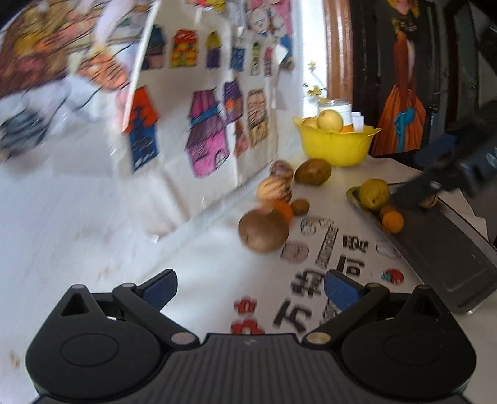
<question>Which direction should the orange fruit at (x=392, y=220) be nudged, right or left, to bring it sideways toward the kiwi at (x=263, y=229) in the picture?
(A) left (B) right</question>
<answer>A</answer>
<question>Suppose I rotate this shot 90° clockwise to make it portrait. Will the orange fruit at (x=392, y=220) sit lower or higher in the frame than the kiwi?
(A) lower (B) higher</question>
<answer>A</answer>
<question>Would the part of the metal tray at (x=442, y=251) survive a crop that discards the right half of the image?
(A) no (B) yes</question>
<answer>A</answer>
